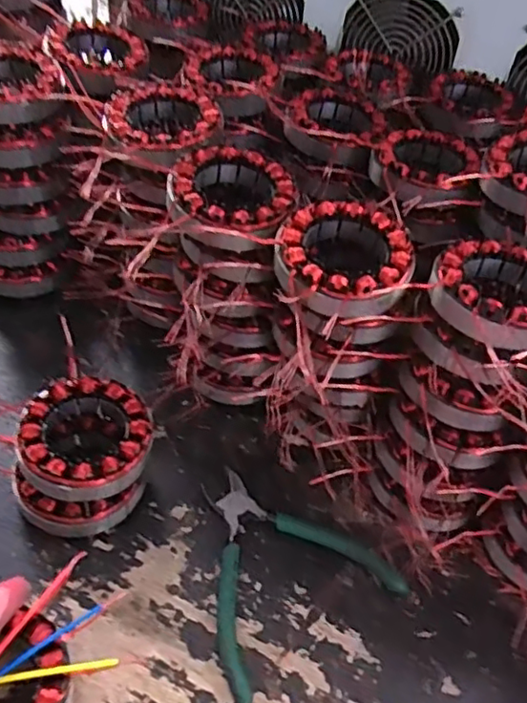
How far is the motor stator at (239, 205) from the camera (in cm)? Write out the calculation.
Opposite edges: (166, 197), (296, 197)
Actual size ≈ 8.9 cm
Apparent size = 296 - 166 = 130 px
Focal length ≈ 620 px
Depth = focal length × actual size / apparent size = 620 × 8.9 / 130 = 42.4 cm
